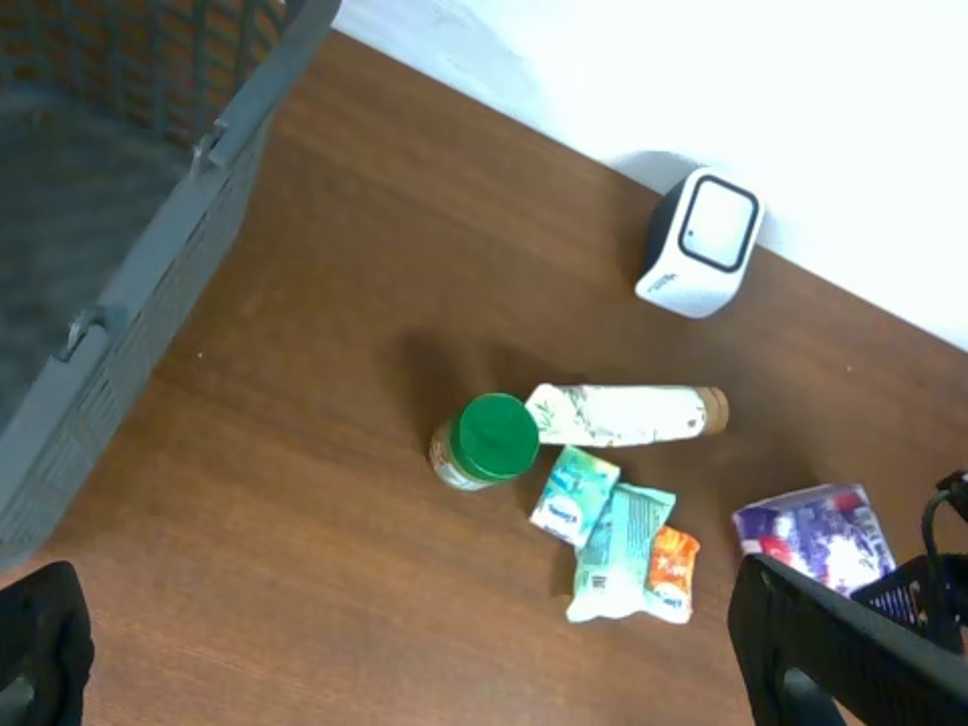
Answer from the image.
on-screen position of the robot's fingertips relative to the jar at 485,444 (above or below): Below.
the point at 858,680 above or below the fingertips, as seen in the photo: Below.
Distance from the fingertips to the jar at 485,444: 16.2 inches.
